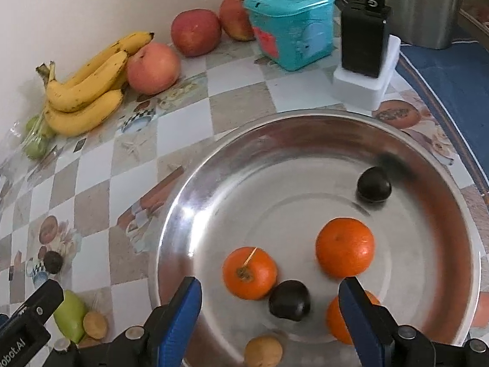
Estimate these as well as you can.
Vertical direction in the photo, the teal box @ (291, 27) to the dark fruit @ (290, 299): down.
Vertical direction of the dark fruit @ (290, 299) from the steel plate @ (291, 177) in the frame: down
In camera directions, the brown fruit @ (264, 354) must be moved to the steel plate @ (291, 177) by 2.2 centimetres to the right, 11.8 centimetres up and 6.3 centimetres forward.
